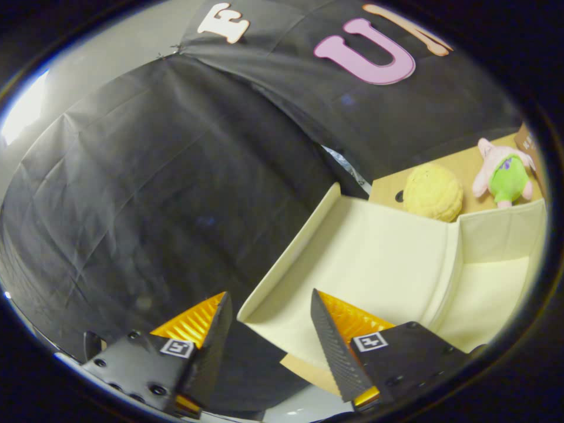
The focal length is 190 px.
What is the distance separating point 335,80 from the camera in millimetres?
526

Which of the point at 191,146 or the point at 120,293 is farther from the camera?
the point at 191,146

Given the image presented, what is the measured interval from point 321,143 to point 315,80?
1.080ft

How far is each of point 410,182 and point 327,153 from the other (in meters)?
0.445

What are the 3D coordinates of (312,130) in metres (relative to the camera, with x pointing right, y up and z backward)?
(0.133, 0.397, -0.755)

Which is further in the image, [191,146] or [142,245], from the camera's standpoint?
[191,146]

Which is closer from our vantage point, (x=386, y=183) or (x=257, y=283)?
(x=257, y=283)

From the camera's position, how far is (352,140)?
0.705 metres

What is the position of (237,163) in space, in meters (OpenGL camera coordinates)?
(-0.138, 0.173, -0.574)

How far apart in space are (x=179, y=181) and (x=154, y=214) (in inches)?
5.10

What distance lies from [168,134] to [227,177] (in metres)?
0.271

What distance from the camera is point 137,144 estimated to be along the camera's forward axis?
1.472 feet

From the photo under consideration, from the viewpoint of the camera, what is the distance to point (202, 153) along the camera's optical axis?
537 millimetres

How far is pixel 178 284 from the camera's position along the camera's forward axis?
43.3 cm

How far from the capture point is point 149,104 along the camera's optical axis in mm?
477

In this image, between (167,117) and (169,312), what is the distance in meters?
0.717

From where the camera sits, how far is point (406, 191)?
415mm

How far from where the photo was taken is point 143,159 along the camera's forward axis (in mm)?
454

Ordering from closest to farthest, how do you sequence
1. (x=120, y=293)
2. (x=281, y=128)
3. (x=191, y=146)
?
(x=120, y=293) → (x=191, y=146) → (x=281, y=128)

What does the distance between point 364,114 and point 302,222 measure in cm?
52.3

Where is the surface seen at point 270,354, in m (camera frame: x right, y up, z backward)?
(-0.029, -0.547, -0.472)

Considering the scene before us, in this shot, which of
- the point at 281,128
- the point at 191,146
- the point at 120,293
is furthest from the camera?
the point at 281,128

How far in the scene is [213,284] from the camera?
18.63 inches
